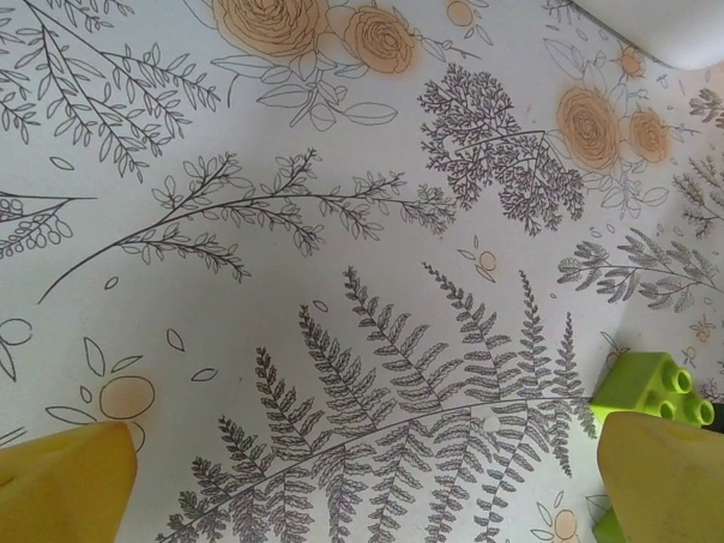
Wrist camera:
Q1. Work out where to send the fingers, relative to themselves, to reach the white container at 681,23.
A1. 14.7 cm right; 8.1 cm up; 17.2 cm forward.

Q2. How far off are the gripper fingertips from the lime-green lego at 644,382?
A2. Roughly 13.1 cm.

